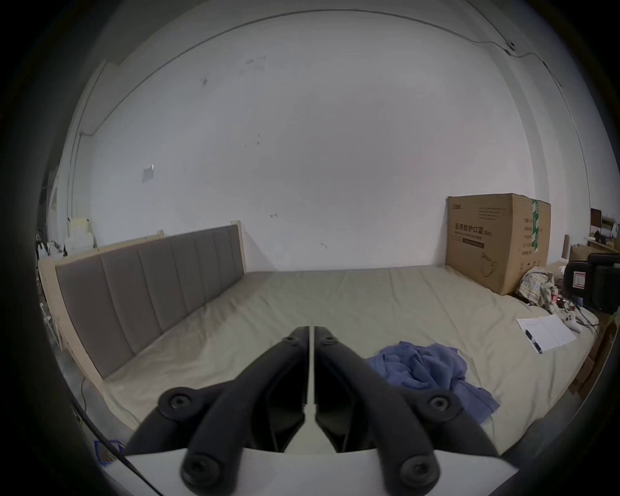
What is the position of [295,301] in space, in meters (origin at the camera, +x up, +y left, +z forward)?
(-0.235, 0.066, 0.796)

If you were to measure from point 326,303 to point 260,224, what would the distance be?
2.505 feet

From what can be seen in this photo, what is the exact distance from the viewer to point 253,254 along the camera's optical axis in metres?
1.301

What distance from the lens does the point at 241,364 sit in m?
0.413

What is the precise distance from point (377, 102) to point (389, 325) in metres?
1.361

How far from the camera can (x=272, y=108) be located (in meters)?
1.064

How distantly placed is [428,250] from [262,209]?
48.04 inches

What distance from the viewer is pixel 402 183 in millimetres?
1072

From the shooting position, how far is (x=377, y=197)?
111.7cm

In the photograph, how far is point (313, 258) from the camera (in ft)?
4.107

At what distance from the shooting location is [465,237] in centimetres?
88.3

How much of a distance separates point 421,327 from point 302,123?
52.08 inches

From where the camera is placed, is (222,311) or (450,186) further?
(450,186)

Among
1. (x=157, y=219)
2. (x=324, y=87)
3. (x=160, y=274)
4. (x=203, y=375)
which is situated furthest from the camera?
(x=157, y=219)

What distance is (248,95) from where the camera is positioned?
105.3 centimetres

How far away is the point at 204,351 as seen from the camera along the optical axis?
1.464ft

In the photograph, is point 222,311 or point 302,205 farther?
point 302,205

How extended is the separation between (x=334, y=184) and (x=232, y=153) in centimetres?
78.4

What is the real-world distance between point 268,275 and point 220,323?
1.910 ft

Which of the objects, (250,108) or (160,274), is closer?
(160,274)

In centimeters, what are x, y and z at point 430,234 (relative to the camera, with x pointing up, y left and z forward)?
(9.8, -85.1, 111.8)

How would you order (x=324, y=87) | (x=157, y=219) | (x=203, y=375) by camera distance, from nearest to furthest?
(x=203, y=375) < (x=324, y=87) < (x=157, y=219)

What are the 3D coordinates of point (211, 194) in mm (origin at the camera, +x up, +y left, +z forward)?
(418, 772, 1252)
